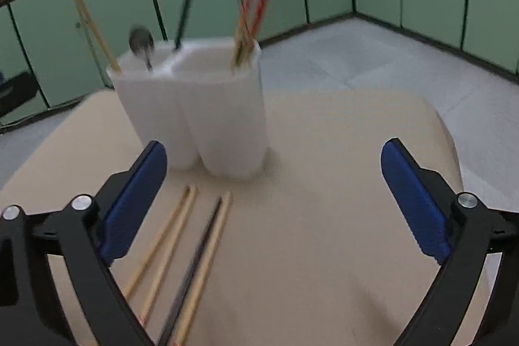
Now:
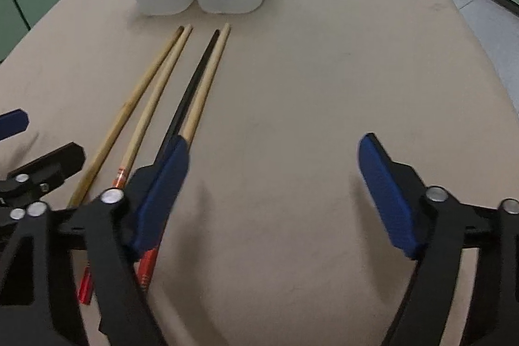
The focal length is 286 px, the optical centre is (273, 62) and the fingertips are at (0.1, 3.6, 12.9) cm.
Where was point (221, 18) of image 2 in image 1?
[224, 183]
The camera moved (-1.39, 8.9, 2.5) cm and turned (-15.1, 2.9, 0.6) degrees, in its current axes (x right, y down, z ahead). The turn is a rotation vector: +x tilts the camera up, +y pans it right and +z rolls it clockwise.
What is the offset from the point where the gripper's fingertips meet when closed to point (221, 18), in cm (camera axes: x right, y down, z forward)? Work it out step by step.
Same point in image 1: (224, 183)
Lens distortion: too large to triangulate
Depth by eye ≈ 26.2 cm
Right of the camera = (x - centre x) * depth / focal length = (221 - 273) * 26.2 / 286 = -4.8 cm
Down from the camera = (y - centre y) * depth / focal length = (18 - 62) * 26.2 / 286 = -4.0 cm
Offset = (right, down, depth) - fingertips = (-4.8, -4.0, 26.2) - (0.1, 3.6, 12.9) = (-4.9, -7.6, 13.3) cm
Would the fingertips close on that exact spot? no
